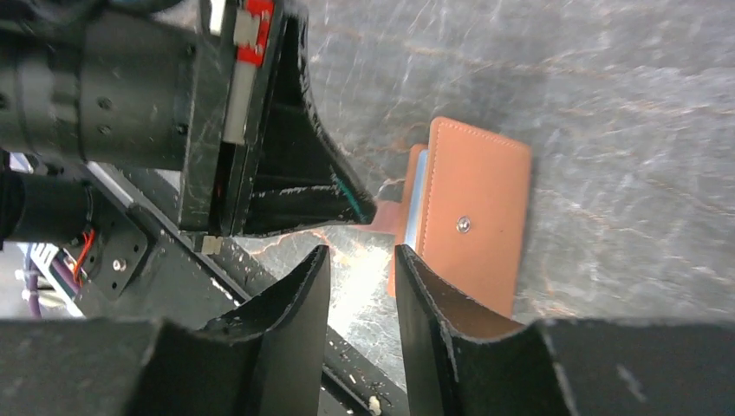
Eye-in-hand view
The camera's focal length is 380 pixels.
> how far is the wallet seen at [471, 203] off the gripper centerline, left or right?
5.9 cm right
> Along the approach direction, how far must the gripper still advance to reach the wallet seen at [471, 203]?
5.2 cm
